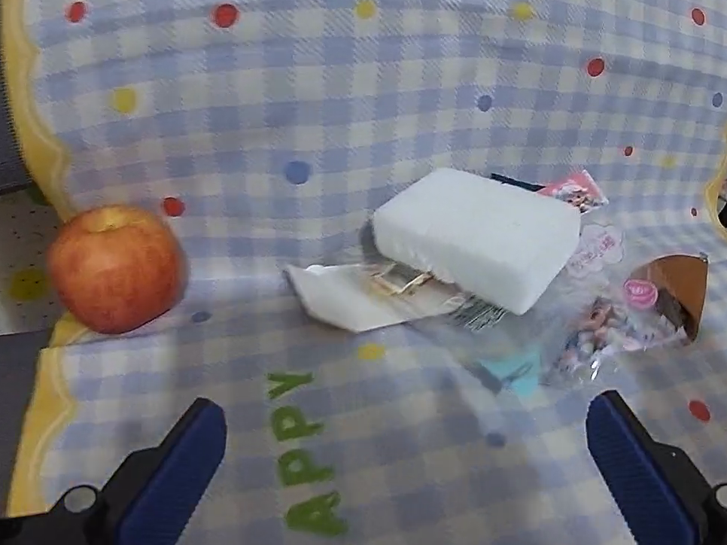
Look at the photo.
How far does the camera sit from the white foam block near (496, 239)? approx. 241 mm
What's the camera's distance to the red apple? approx. 209 mm
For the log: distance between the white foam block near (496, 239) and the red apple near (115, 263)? approx. 202 mm
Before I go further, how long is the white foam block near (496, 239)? approx. 104 mm
